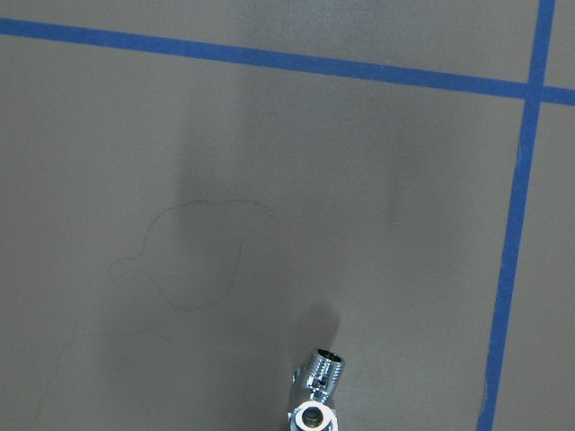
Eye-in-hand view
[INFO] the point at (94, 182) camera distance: 10.4 inches
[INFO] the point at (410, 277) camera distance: 10.4 inches
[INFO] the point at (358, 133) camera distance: 10.2 inches
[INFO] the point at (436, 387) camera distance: 10.5 inches
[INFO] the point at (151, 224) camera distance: 10.4 inches
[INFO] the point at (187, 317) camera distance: 10.5 inches
